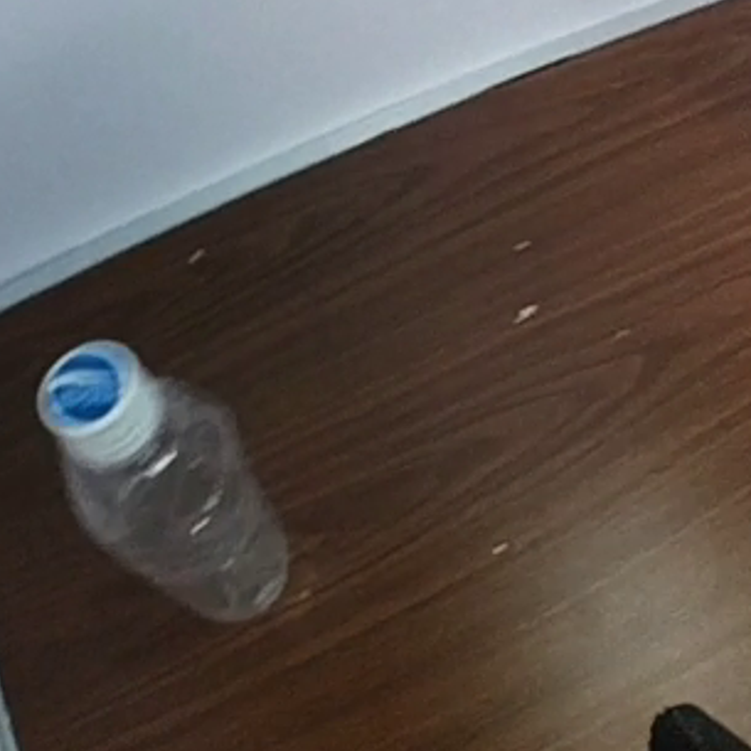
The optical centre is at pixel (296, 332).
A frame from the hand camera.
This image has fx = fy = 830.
Q: Measured from the camera, what are the coordinates of the bottle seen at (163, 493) along x right, y down, z forward? Please use centimeters.
A: (-4.4, 5.3, 26.8)
